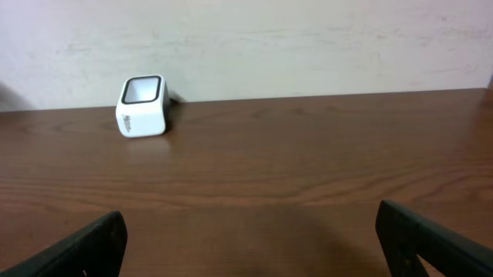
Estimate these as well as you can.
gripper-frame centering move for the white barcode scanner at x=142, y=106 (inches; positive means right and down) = (-8, 3)
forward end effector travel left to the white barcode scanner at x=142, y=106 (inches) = 15
